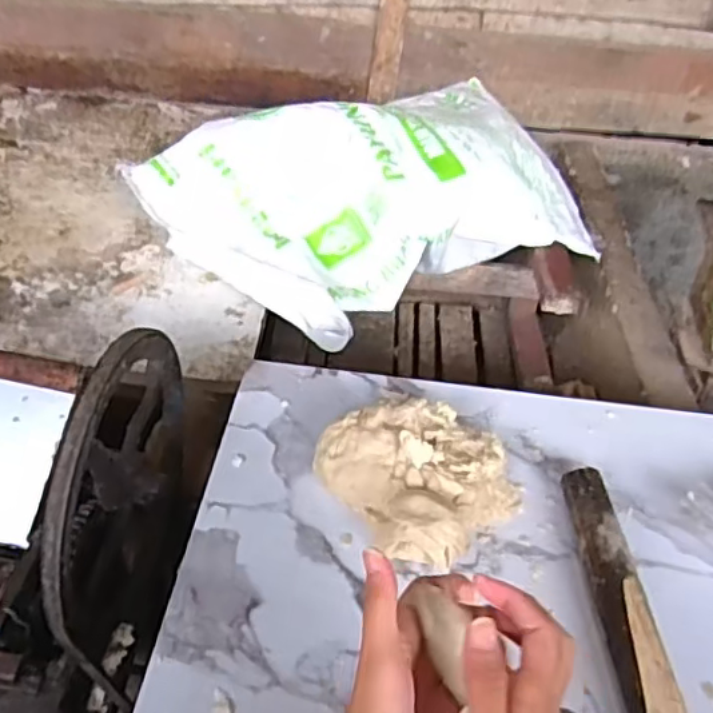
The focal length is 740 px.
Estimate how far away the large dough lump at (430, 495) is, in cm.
61.2
